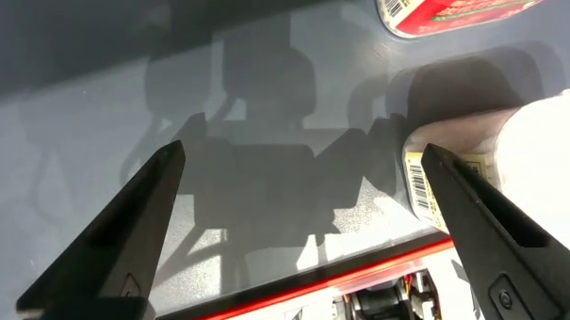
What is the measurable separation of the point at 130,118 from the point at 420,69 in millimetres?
158

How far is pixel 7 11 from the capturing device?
0.165 metres

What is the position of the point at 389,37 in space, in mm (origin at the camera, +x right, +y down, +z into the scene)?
(56, -65, 166)

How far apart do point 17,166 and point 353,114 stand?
183 millimetres

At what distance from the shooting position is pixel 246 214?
0.547 feet

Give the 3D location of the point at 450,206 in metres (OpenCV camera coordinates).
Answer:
(0.059, 0.017, 0.110)

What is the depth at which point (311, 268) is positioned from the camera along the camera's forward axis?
16.7 centimetres

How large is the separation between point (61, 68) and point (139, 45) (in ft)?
0.143

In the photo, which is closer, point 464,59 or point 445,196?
point 445,196

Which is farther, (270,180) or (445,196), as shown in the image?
(270,180)

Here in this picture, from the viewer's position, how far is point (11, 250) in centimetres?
16.3

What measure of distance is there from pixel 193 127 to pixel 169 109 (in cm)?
1.6

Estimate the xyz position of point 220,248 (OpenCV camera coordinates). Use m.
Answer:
(-0.035, 0.048, 0.166)

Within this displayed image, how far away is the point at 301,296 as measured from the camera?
0.537 feet

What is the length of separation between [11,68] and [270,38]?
0.458ft

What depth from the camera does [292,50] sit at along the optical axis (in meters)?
0.169

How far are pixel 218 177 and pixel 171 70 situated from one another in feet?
0.207

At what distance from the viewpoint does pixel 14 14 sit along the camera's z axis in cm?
16.5

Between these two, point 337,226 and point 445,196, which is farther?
point 337,226

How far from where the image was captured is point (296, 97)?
16.8 centimetres

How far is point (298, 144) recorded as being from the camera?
168 millimetres
